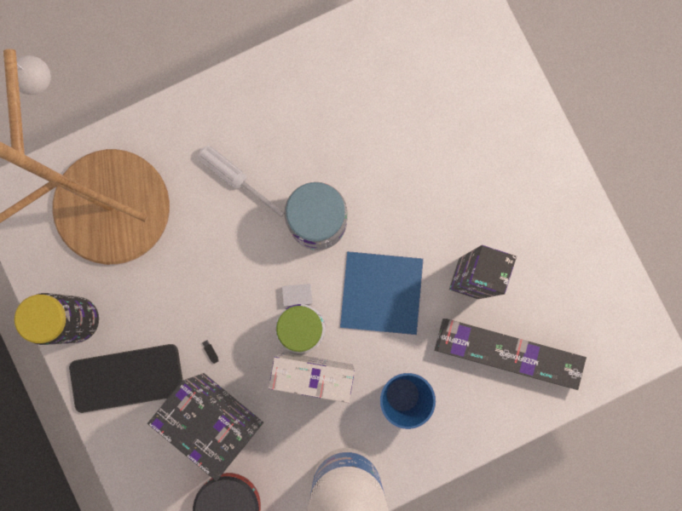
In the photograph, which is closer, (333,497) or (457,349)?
(333,497)

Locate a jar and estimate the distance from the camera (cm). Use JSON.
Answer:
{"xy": [316, 215], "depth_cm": 107.2}

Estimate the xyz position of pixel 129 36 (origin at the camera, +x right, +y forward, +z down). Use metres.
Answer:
(-0.452, 1.870, -0.468)

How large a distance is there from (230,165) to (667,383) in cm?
111.4

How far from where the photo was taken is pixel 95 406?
115.4 cm

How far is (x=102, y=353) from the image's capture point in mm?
1168

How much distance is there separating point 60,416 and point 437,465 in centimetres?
96.1

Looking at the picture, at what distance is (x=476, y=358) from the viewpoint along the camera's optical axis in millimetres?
1128

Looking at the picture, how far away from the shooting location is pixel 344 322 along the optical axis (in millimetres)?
1167

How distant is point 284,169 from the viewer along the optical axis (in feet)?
3.895

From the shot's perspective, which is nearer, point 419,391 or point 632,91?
point 419,391

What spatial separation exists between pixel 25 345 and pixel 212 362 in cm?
81.7

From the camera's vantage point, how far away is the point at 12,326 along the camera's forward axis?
1.821 metres

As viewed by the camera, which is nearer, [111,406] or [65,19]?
[111,406]

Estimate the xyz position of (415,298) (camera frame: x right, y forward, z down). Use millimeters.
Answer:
(100, 1169, 57)

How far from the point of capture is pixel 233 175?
1.163 m

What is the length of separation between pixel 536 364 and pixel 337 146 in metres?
0.391

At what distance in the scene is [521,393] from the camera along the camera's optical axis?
3.816 ft
